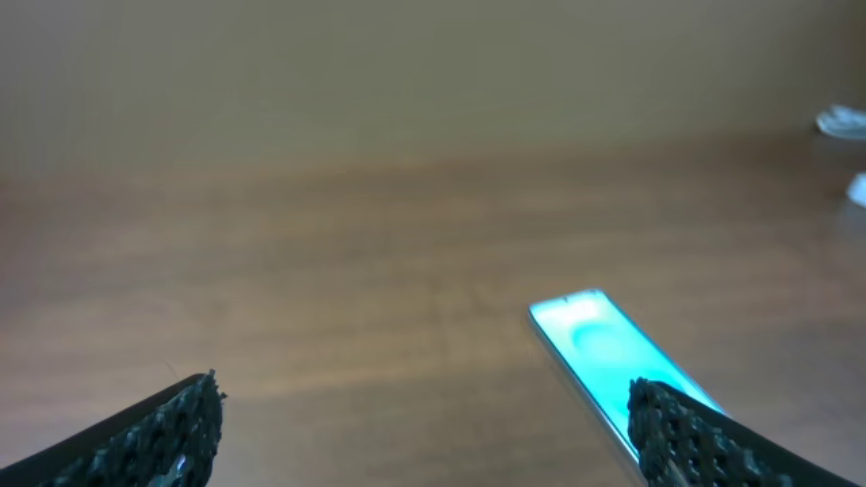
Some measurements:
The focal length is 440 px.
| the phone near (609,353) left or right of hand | right |
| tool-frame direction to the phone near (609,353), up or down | down |
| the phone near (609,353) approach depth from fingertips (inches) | 6.6 |
